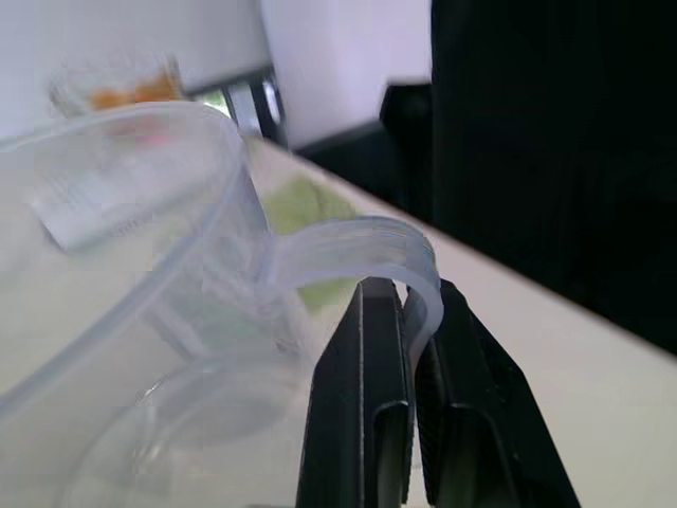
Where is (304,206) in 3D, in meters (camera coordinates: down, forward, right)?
(-0.039, 0.331, -0.024)

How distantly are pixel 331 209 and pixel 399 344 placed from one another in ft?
0.904

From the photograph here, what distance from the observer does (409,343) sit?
0.070 m

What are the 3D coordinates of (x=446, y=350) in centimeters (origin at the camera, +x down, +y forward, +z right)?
(1.5, 6.7, 1.8)

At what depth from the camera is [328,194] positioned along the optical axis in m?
0.353

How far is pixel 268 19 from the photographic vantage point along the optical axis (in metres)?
0.795

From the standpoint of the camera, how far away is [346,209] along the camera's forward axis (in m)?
0.342

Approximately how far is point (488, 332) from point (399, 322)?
1.5 centimetres

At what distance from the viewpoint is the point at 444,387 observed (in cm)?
6.3

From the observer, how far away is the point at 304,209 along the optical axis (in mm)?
328

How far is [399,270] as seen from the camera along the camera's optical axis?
74 millimetres

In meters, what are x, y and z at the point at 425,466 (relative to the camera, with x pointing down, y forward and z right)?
(0.035, 0.070, 0.015)

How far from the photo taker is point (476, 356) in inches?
2.62

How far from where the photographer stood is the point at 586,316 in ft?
0.766

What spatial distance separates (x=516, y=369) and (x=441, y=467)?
0.064 ft
